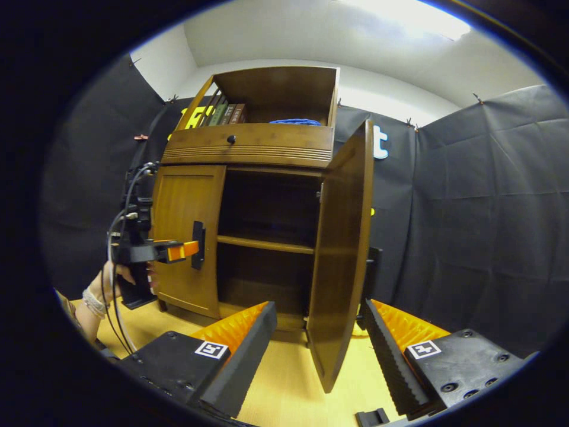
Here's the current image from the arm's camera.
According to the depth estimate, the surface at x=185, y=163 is 53 centimeters from the camera.
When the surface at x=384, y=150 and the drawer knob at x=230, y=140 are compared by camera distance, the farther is the surface at x=384, y=150.
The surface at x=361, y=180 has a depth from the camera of 20 centimeters.
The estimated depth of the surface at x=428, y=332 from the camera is 6 centimeters.
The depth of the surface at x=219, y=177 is 51 centimeters.
